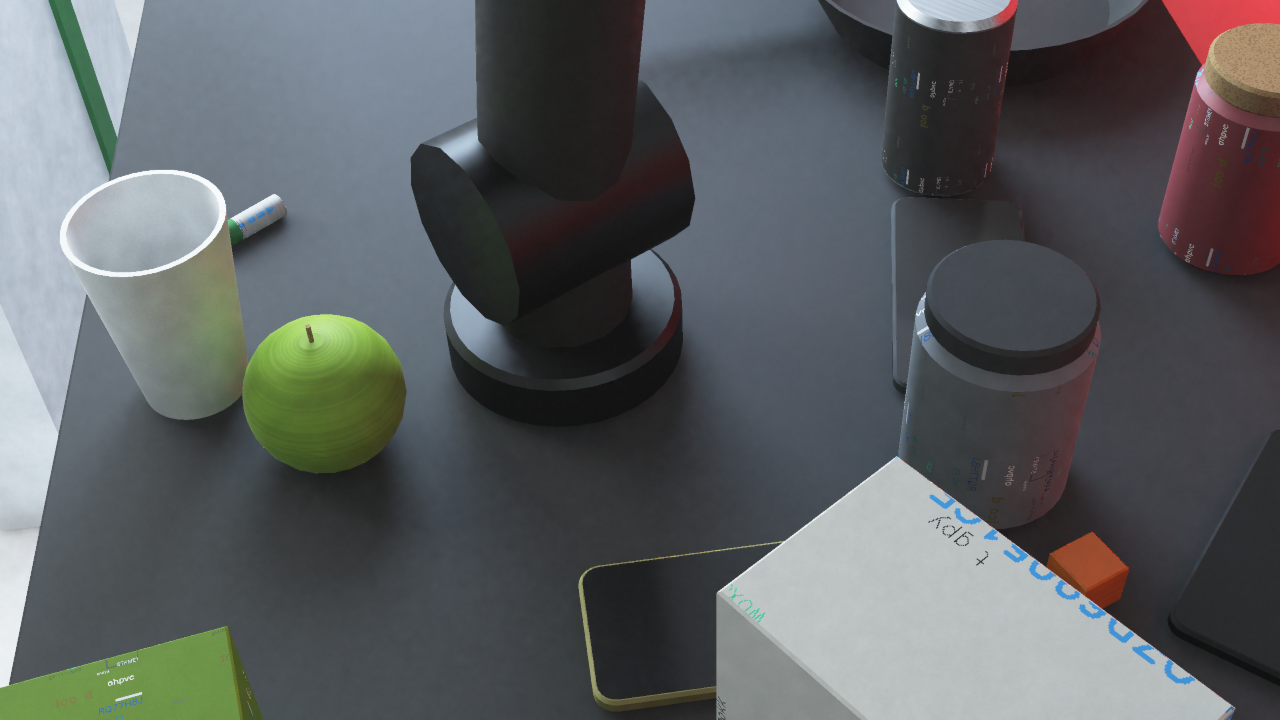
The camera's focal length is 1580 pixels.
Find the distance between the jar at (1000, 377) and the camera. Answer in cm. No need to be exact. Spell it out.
sixty-nine centimetres
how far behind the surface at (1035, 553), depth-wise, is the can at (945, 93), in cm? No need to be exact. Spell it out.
thirteen centimetres
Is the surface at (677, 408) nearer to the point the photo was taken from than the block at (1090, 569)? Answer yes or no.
no
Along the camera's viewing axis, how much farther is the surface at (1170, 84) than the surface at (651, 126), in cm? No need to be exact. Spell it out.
twenty-five centimetres
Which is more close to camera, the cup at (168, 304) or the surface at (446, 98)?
the cup at (168, 304)
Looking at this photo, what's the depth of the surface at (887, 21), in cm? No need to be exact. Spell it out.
one hundred six centimetres
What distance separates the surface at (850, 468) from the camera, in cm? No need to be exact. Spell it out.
seventy-nine centimetres
